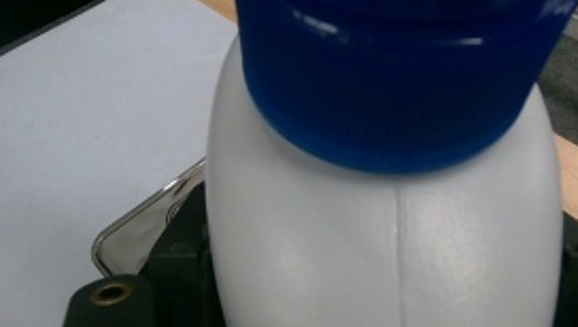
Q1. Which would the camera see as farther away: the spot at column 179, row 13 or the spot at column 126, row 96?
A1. The spot at column 179, row 13, by depth.

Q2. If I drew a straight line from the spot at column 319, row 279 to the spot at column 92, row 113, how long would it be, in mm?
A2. Somewhere around 329 mm.

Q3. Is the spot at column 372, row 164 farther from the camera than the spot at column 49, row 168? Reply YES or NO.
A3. NO

